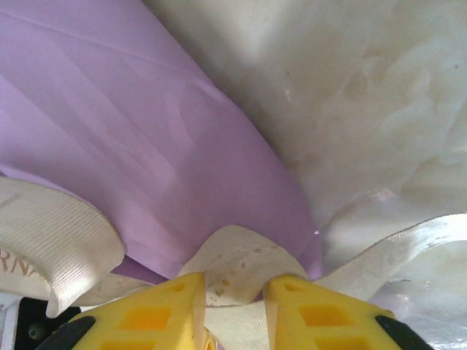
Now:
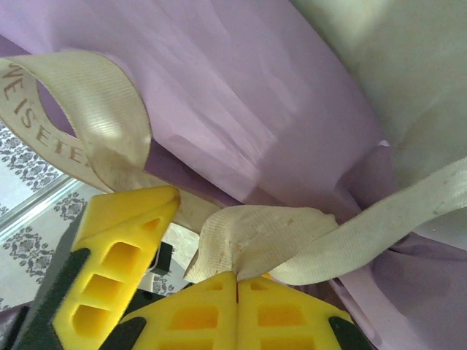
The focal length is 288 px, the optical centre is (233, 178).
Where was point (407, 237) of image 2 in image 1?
hidden
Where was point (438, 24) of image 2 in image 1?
[358, 150]
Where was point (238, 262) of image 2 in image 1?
moved
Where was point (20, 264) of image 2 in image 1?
out of view
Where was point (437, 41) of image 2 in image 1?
[356, 160]
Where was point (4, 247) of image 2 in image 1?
out of view
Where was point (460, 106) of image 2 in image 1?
[369, 205]
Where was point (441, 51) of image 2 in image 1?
[359, 167]
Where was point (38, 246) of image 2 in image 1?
out of view
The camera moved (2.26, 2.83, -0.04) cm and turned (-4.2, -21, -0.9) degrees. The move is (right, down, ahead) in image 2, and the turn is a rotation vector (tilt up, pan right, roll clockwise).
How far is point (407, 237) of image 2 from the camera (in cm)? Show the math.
In image 1: hidden, so can't triangulate
Depth ≈ 11.4 cm
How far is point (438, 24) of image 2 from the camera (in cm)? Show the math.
In image 1: (358, 150)
Lens distortion: small
Corrected for the turn = (358, 150) rotated by (4.2, 21, 0.9) degrees = (519, 121)
Shift in y = 121 − 24 = 97 px
Pixels from centre = 121 − 178 = -57 px
Depth = (focal length × move down − pixels from centre × move ahead) / shift = (288 × 2.83 − (-57) × (-0.04)) / 97 = (815.04 − 2.28) / 97 = 812.76 / 97 = 8.4 cm
